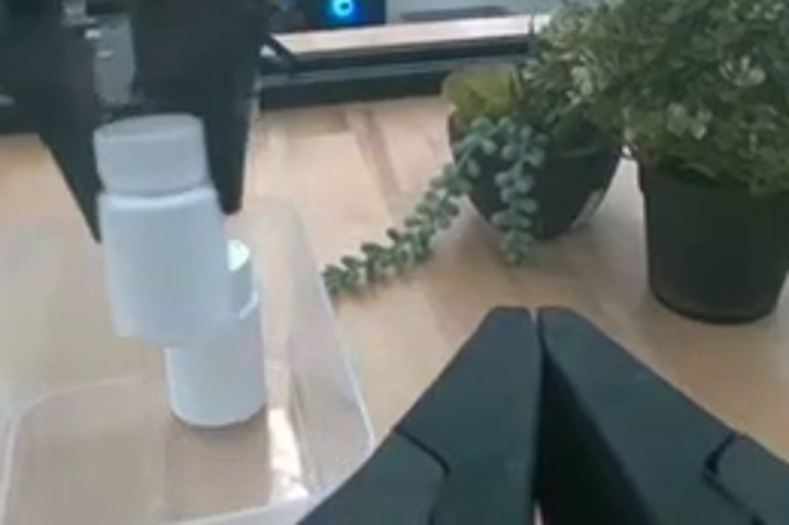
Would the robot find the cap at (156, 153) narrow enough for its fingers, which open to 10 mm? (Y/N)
N
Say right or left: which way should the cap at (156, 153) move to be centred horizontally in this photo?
right
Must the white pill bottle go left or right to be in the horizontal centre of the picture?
right
